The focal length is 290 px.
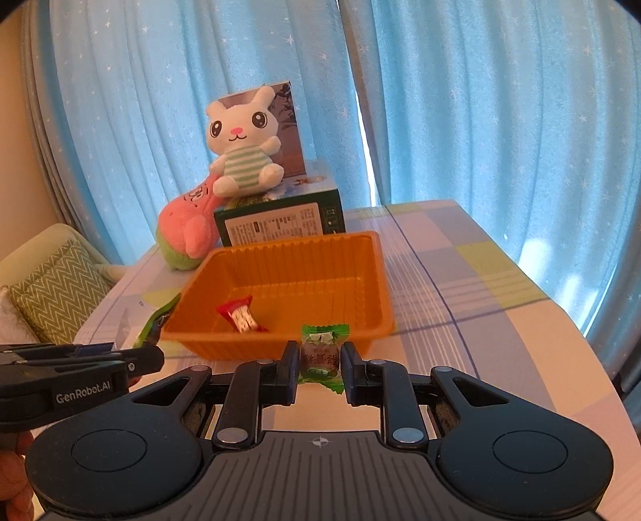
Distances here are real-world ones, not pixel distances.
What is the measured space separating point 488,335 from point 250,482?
34.8cm

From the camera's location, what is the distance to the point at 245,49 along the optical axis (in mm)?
591

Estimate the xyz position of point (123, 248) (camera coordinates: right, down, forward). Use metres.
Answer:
(-0.903, -0.135, 1.178)

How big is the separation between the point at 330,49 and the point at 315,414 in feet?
2.180

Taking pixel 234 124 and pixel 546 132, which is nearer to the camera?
pixel 234 124

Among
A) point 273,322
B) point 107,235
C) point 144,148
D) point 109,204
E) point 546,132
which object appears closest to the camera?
point 273,322

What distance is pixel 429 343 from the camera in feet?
1.077

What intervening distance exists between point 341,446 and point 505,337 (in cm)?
33.5

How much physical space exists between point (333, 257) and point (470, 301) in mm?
206

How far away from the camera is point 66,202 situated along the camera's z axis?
104.9 cm

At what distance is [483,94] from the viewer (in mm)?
533

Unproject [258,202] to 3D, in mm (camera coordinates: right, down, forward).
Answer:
(-91, -115, 443)

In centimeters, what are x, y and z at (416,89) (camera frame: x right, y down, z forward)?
(23.4, -44.9, 58.8)

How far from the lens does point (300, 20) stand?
477mm

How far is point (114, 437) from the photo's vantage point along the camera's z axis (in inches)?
1.87

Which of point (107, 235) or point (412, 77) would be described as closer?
point (412, 77)

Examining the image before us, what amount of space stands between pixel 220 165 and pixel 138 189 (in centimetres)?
74.4

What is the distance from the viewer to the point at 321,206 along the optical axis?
44.8 cm

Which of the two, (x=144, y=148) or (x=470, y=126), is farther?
(x=144, y=148)

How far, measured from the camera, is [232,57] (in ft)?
1.971

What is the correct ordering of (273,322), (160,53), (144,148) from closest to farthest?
(273,322)
(160,53)
(144,148)

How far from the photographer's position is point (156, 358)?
157 mm

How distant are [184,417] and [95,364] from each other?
7.7 centimetres
